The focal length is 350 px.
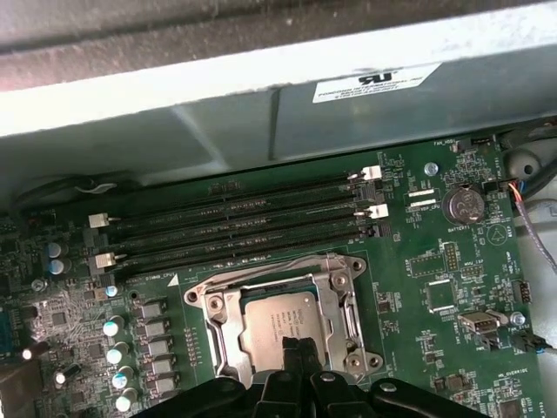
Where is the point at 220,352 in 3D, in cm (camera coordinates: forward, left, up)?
(18.7, 3.2, -7.6)

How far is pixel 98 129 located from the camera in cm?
9.6

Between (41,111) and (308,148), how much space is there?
0.133 metres

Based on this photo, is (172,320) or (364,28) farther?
(172,320)

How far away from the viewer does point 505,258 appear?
199mm

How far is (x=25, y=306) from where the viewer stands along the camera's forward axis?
18.8 cm

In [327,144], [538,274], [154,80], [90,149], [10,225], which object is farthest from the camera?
[538,274]

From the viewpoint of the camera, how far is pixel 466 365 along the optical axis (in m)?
0.198

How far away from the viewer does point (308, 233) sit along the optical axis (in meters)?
0.192

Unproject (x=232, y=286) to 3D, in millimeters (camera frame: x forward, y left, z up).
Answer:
(190, 25, -41)

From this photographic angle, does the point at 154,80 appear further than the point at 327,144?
No

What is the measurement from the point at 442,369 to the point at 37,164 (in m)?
0.224

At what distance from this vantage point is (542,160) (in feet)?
0.714

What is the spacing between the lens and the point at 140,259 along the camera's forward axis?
7.43 inches

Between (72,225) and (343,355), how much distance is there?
6.53 inches

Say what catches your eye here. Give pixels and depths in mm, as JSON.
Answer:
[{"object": "socket", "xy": [280, 326], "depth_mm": 185}, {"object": "green board", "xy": [418, 288], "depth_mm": 197}]

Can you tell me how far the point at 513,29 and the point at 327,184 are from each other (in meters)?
0.146

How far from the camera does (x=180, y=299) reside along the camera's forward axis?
0.191 meters
